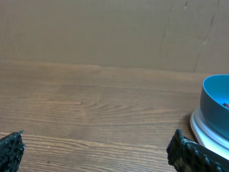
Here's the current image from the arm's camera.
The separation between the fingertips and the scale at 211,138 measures 27.8 cm.
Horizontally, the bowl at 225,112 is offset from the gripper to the right.
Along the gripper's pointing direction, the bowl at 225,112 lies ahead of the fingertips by 12.2 cm.
